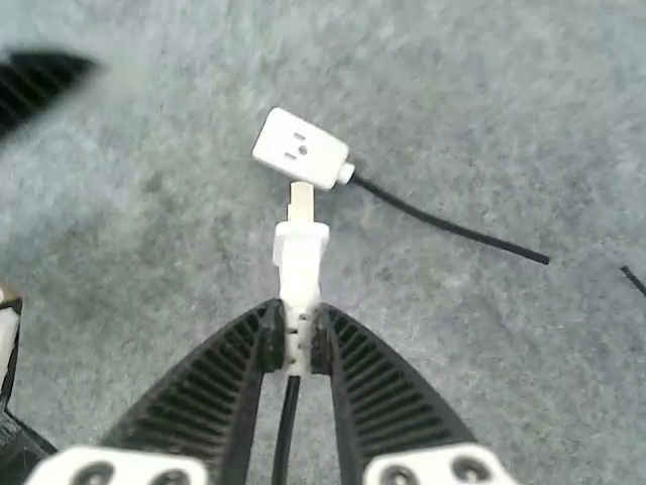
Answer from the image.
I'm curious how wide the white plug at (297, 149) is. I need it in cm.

3.2 cm.

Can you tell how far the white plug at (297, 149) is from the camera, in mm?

255 mm.

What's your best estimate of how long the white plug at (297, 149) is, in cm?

5.7 cm.

